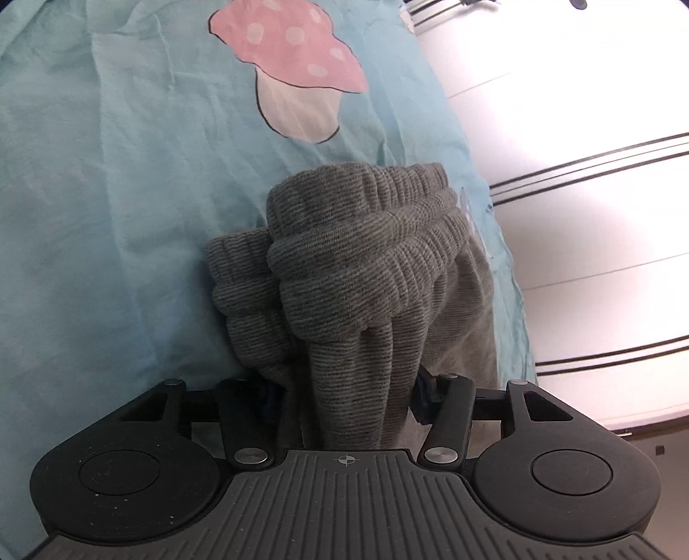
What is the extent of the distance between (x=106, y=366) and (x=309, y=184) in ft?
0.277

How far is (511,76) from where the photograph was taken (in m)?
0.881

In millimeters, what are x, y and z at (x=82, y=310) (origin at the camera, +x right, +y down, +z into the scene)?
(-82, 7, 76)

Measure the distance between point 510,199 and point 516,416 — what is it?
1.246m

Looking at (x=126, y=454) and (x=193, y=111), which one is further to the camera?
(x=193, y=111)

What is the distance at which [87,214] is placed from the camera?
0.080 meters

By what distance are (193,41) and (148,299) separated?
132mm

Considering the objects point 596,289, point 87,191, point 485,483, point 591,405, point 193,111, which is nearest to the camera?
point 485,483

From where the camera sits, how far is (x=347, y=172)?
3.50 inches

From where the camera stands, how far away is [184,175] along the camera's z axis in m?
0.112

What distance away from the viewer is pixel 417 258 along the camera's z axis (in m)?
0.103

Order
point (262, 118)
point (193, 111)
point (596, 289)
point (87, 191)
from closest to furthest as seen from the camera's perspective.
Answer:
point (87, 191)
point (193, 111)
point (262, 118)
point (596, 289)

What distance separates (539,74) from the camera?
2.678 ft

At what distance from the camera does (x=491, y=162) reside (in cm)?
108.9

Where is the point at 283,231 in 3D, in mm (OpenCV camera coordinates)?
(-18, -16, 92)

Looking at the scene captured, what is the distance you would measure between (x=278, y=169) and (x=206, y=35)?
9.1 cm

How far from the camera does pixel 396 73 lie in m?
0.289

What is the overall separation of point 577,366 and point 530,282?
0.495 metres

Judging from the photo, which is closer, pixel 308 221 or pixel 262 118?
pixel 308 221

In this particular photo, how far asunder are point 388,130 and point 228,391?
23.7 centimetres

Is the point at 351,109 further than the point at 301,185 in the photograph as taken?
Yes

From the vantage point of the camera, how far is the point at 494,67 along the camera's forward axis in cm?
89.8

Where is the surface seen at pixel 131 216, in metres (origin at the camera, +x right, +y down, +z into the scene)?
(-0.075, -0.025, 0.093)
